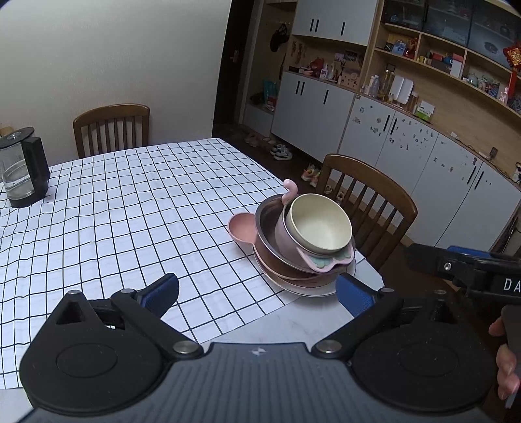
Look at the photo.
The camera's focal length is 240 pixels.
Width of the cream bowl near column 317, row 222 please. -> About 11.1 cm, judging by the image.
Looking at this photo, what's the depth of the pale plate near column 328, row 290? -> The depth is 37.9 cm.
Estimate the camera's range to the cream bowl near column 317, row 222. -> About 42.5 cm from the camera.
